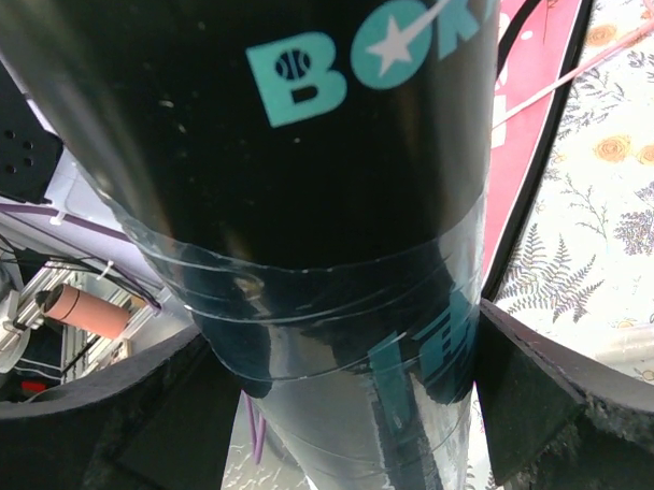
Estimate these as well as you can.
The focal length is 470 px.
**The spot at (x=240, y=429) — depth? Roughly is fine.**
It's roughly 60 cm from the lens.

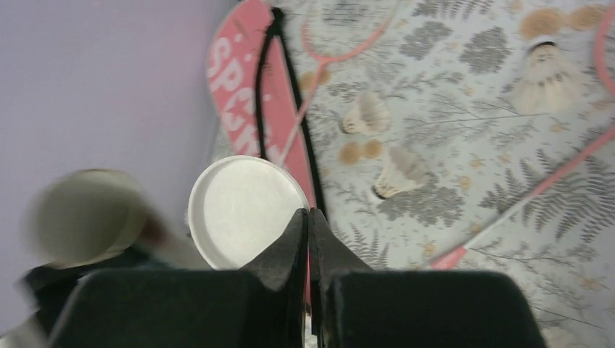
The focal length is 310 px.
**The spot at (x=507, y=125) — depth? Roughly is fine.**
It's roughly 37 cm from the lens.

